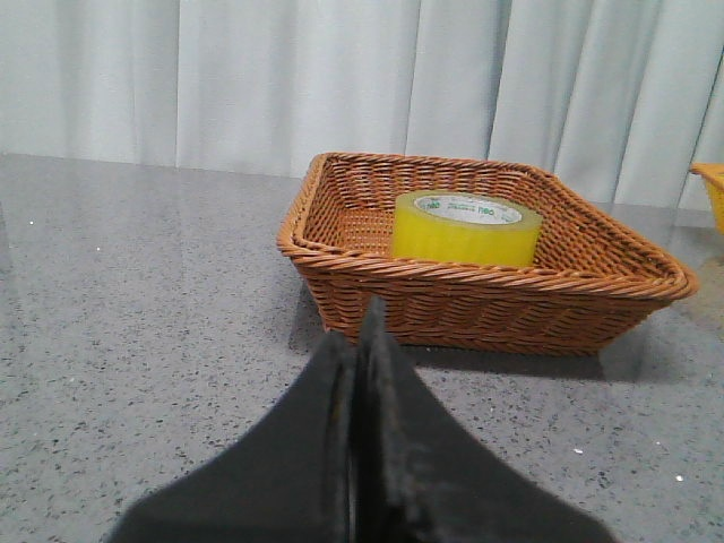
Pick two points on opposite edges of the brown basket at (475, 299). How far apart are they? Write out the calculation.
Actual span ≈ 23.9 cm
Opposite edges: (277, 241), (688, 269)
Span in the image = √((688 - 277)² + (269 - 241)²) = 412 px
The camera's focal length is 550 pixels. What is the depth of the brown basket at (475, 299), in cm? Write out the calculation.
Depth = focal length × actual span / span in the image = 550 × 23.9 / 412 = 31.9 cm
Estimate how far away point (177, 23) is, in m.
0.714
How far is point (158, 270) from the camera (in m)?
0.431
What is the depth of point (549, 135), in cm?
76.7
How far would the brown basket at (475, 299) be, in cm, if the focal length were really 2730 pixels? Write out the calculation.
Depth = focal length × actual span / span in the image = 2730 × 23.9 / 412 = 158.4 cm
